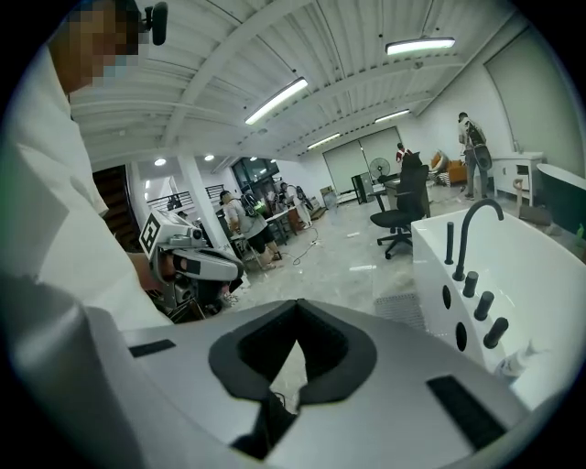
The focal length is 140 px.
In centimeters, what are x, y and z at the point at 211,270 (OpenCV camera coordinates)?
(-10.4, 4.6, 15.4)

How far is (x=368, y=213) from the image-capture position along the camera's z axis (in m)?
3.225

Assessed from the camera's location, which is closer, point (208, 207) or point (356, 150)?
point (208, 207)

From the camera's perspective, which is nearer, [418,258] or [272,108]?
[418,258]

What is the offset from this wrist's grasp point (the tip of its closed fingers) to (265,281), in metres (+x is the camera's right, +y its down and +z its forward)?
(-0.466, 0.705, 1.986)

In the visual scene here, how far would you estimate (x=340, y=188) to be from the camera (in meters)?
4.972

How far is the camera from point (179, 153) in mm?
1718

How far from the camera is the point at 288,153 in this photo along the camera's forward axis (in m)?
4.675

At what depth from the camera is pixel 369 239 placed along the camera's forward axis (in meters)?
2.044

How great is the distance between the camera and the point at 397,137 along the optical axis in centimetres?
387.9

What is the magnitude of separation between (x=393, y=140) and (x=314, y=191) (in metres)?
3.676

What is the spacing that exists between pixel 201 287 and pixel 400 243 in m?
2.071

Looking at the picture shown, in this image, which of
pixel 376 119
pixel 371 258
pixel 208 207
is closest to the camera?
pixel 371 258

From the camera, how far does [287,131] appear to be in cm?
324.3

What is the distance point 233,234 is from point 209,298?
281.8 centimetres

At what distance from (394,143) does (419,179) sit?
462.4 centimetres

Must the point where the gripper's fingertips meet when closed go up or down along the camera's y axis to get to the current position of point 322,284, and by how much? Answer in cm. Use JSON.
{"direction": "down", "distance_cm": 53.3}

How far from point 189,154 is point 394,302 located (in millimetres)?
3418

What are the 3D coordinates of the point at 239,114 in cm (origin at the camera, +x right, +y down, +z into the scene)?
(-99.4, -210.5, 188.6)

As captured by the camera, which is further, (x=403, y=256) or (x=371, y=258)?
(x=371, y=258)

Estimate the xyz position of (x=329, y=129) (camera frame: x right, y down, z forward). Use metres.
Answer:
(1.020, -3.206, 3.619)

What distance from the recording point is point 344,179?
483.8 centimetres

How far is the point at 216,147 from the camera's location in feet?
8.437

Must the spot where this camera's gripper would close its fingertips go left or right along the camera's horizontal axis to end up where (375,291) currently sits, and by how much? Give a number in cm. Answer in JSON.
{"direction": "right", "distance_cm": 73.1}

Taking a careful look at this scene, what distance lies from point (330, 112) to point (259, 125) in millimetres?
1868

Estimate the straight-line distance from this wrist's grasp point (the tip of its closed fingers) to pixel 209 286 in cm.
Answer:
12.9

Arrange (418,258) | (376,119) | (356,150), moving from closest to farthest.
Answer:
(418,258) → (376,119) → (356,150)
